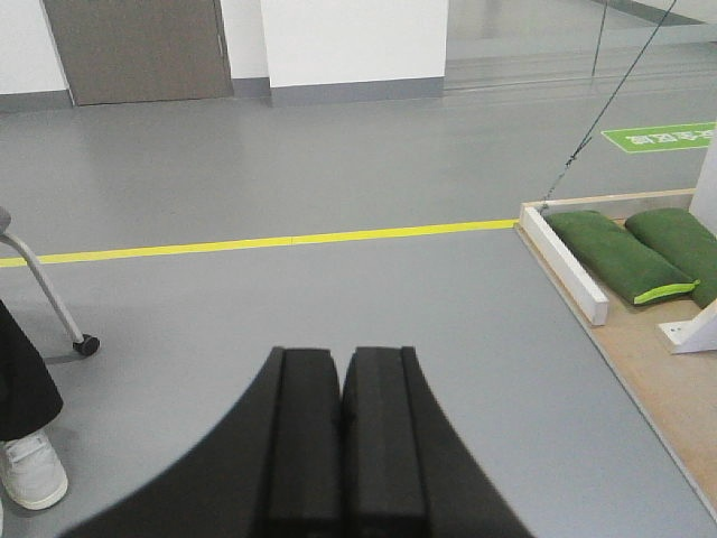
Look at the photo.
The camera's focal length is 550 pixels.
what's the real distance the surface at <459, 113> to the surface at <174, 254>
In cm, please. around 169.4 cm
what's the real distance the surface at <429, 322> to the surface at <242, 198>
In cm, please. around 99.8 cm
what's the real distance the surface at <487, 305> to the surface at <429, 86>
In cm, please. around 187.1 cm
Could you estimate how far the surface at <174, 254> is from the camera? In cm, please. around 182.6 cm
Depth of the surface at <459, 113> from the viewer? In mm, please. around 2843 mm
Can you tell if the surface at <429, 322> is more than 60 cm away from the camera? yep
